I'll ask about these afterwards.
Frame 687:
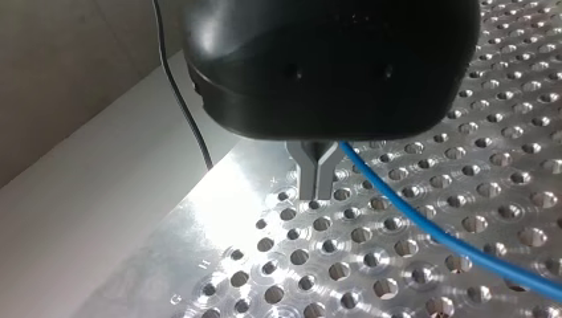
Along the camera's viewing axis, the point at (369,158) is 0.7 ft out.
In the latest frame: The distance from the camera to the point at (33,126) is 7.0 ft.
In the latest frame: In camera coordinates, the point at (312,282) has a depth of 0.5 ft.
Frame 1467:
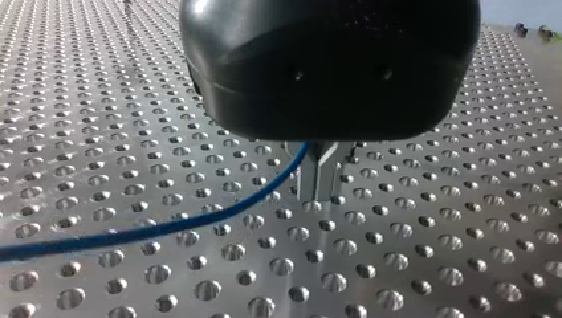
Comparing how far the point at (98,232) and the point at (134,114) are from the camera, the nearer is the point at (98,232).
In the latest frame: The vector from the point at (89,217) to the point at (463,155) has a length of 0.6 ft.
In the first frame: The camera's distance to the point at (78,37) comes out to 7.3 ft.
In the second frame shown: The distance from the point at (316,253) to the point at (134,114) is 0.5 ft.
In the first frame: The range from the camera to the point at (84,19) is 7.4 ft.
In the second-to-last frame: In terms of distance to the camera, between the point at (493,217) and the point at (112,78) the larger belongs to the point at (112,78).
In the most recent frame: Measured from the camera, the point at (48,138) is 0.7 ft away.
